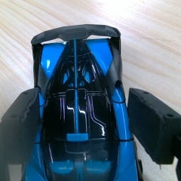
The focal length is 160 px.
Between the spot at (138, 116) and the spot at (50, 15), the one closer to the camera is the spot at (138, 116).
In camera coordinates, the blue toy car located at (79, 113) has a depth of 8.4 cm.
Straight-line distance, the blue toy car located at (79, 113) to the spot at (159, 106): 3.7 cm.
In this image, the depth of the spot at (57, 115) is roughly 8.5 cm.
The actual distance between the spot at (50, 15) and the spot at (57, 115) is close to 14.9 cm.
